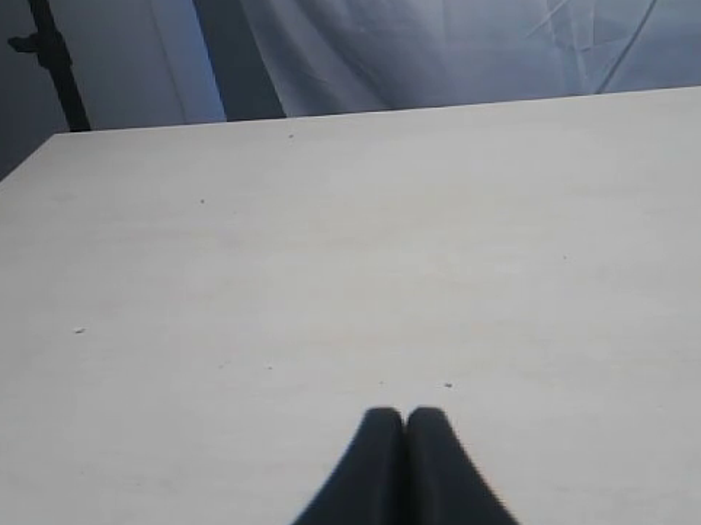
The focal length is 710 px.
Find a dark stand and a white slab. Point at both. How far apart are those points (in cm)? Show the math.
Dark stand: pixel (44, 44), depth ≈ 77.3 cm
White slab: pixel (623, 281), depth ≈ 43.1 cm
Difference in the image plane ≈ 57.1 cm
Depth difference = 77.3 − 43.1 = 34.2 cm
Distance = √(difference in the image plane² + depth difference²) = √(57.1² + 34.2²) = 66.6 cm
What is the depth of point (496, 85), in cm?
84.2
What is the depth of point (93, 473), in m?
0.348
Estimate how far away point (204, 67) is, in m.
1.048
